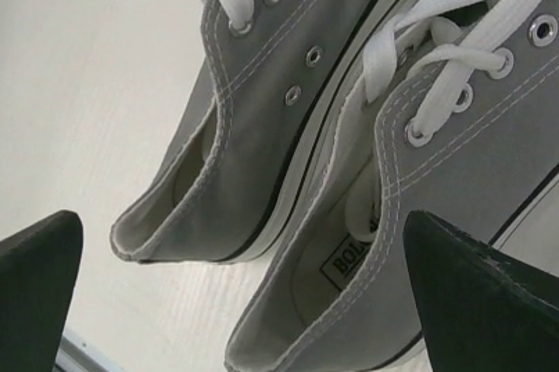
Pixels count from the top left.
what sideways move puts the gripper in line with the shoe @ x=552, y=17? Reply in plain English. Measured sideways from the fingers, the position of the shoe @ x=552, y=17 is 0.092 m right.
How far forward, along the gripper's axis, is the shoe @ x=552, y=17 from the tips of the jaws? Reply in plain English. The shoe @ x=552, y=17 lies ahead of the gripper tips, along the gripper axis, by 0.051 m.
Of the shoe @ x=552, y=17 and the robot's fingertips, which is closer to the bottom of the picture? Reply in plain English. The robot's fingertips are closer to the bottom edge than the shoe @ x=552, y=17.
